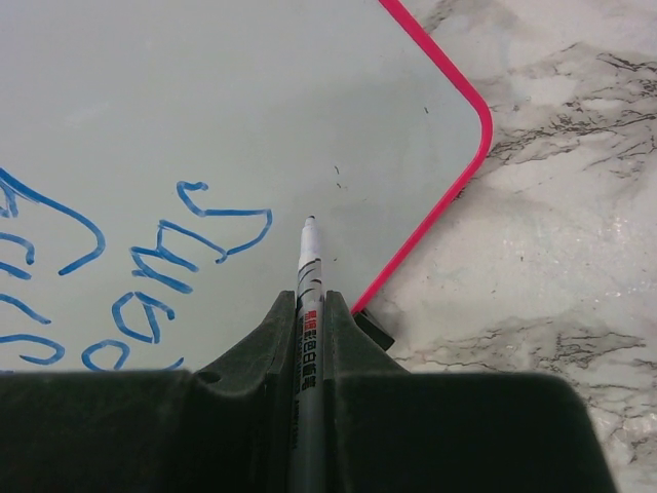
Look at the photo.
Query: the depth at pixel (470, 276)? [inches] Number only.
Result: 9.2
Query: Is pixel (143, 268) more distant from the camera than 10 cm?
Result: yes
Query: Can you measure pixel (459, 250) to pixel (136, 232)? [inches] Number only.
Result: 7.0
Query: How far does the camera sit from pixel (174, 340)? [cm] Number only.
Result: 21.6
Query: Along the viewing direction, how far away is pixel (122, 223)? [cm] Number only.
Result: 20.0
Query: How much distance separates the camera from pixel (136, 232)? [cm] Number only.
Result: 20.2
